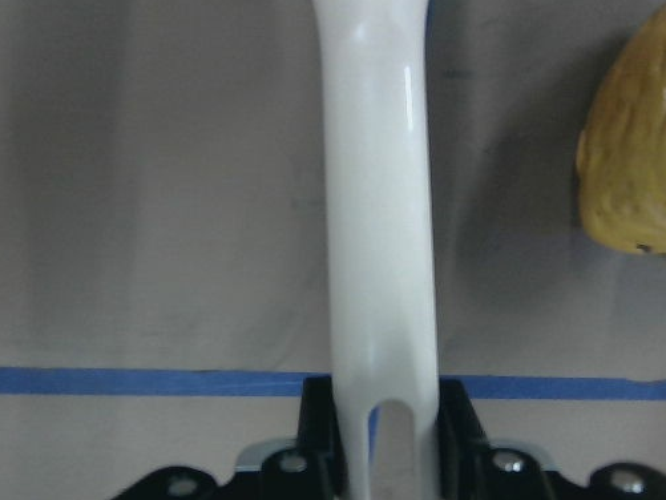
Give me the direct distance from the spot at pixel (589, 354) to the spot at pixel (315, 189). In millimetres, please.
roughly 137 mm
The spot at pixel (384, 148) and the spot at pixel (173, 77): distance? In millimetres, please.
roughly 102 mm
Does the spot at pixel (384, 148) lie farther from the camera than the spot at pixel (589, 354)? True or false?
false
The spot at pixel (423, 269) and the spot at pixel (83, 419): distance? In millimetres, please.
roughly 147 mm
